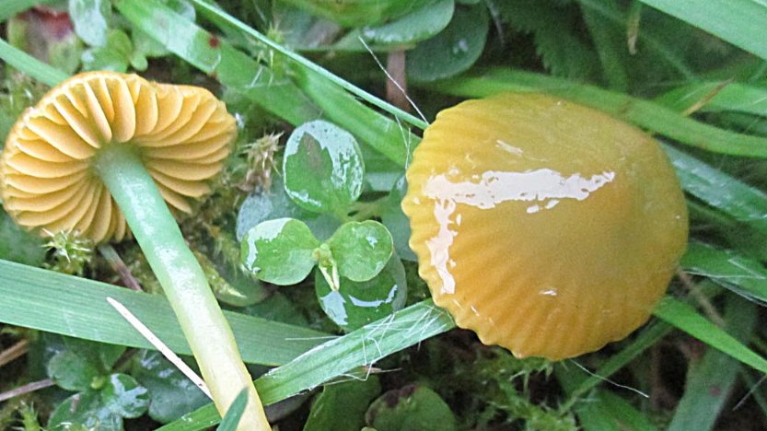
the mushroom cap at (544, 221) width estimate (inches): 1
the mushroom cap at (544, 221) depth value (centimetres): 8
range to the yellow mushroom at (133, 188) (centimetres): 9
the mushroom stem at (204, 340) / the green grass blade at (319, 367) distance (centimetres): 1
